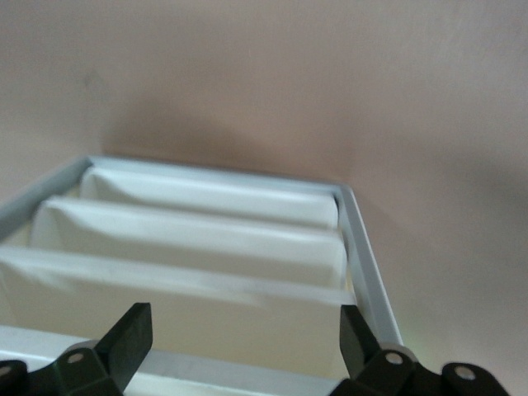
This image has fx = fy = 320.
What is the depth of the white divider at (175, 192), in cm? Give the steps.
Physical span ≈ 25.2 cm
Edge pixels: (82, 181), (337, 211)
Apparent span = √((337 - 82)² + (211 - 181)²) = 257 px
Distance from the camera = focal length × physical span / apparent span = 320 × 25.2 / 257 = 31.4 cm
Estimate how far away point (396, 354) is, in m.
0.106
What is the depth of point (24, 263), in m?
0.209
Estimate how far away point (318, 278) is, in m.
0.282
